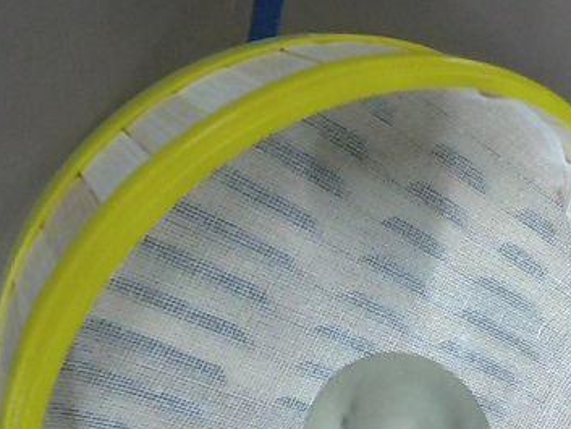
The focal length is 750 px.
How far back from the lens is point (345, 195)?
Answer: 241 millimeters
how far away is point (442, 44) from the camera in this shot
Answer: 257 millimeters
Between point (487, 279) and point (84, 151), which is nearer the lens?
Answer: point (84, 151)
